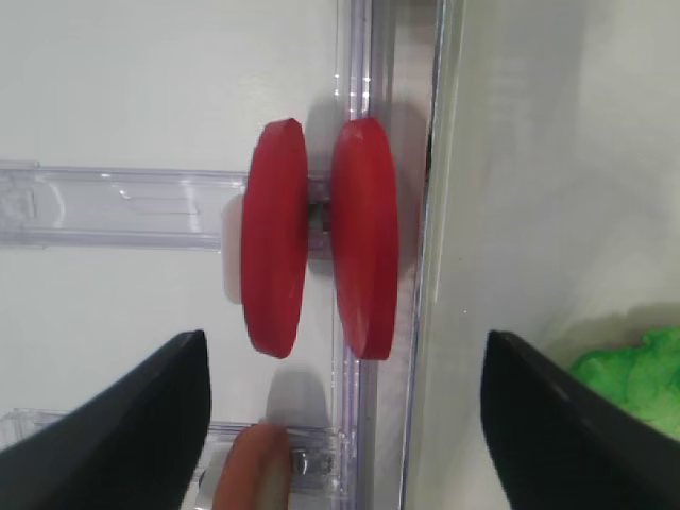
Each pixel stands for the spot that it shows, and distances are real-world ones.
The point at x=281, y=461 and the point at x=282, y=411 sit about 0.03 m from each other.
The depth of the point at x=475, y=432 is 0.25 m.
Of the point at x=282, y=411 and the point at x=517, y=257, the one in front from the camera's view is the point at x=517, y=257.
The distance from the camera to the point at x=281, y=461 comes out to 0.23 m.
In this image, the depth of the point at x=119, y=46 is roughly 0.21 m.
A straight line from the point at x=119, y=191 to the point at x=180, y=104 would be 0.05 m long.
